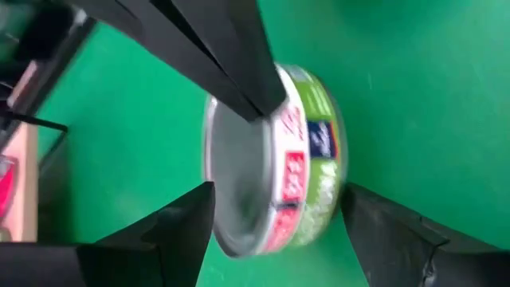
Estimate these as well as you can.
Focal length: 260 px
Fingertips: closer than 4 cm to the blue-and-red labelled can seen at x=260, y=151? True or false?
true
